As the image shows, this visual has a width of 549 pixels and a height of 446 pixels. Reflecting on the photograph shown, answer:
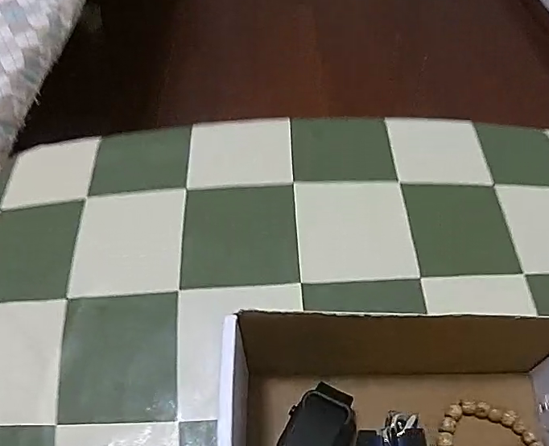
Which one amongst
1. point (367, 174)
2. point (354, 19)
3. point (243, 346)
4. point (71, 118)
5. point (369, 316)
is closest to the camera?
point (369, 316)

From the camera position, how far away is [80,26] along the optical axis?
4.150 feet

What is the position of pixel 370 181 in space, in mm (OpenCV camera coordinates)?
(67, -30, 345)

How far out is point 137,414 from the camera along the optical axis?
0.821ft

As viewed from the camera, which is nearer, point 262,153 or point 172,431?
point 172,431

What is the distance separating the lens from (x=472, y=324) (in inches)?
8.31

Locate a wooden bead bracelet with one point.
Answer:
(503, 436)

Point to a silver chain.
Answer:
(400, 424)

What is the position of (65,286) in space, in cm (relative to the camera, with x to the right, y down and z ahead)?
(-13.6, 3.5, 29.8)

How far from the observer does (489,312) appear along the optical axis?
28.3 cm

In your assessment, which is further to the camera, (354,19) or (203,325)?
(354,19)

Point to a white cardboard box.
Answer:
(231,412)

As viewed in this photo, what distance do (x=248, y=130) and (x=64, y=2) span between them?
0.41 metres

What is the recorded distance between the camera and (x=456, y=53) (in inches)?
48.16

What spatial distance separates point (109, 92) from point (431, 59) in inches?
31.37

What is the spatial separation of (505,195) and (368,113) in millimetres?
743

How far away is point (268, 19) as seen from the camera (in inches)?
50.53

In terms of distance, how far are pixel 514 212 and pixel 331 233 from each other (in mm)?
139

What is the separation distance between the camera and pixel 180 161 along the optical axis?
35.7 centimetres

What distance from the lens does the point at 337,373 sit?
10.02 inches
